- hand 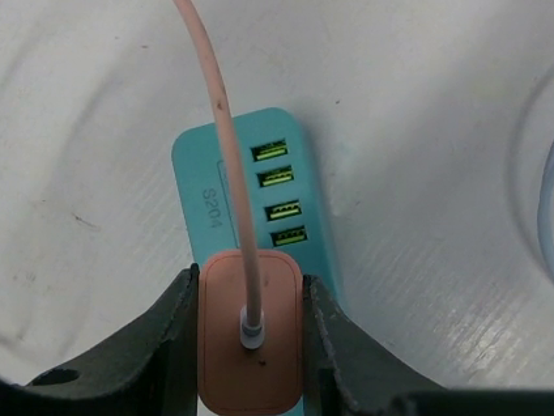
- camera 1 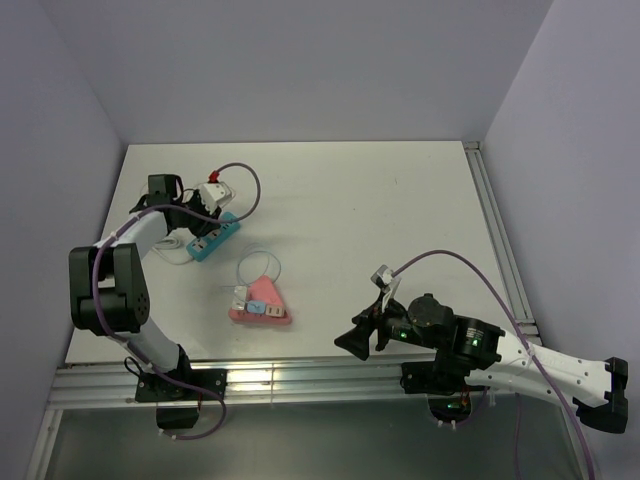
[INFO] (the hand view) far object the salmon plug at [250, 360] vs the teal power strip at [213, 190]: the teal power strip
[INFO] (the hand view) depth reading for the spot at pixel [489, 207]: 200 mm
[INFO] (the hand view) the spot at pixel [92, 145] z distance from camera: 227 mm
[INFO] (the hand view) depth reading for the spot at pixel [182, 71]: 220 mm
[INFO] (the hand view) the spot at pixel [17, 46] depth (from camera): 233 mm
